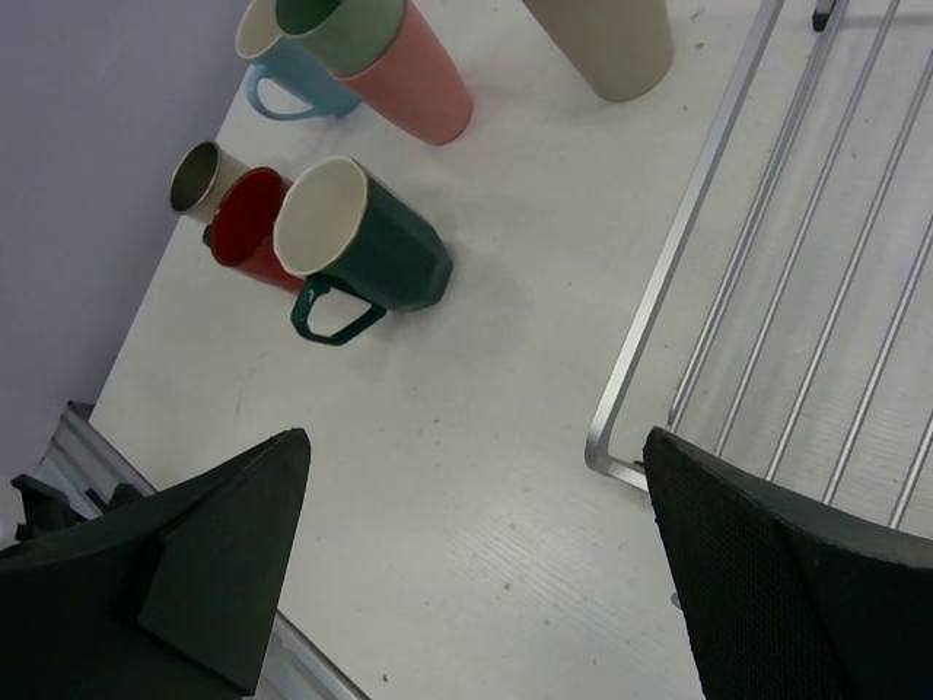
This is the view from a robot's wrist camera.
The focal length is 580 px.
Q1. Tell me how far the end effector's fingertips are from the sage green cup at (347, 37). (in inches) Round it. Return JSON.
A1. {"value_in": 13}

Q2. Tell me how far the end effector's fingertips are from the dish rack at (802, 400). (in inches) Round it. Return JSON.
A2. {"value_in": 9}

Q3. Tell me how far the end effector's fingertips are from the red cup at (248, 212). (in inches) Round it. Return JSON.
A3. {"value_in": 16}

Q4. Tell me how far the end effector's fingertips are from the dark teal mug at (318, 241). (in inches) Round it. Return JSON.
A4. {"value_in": 11}

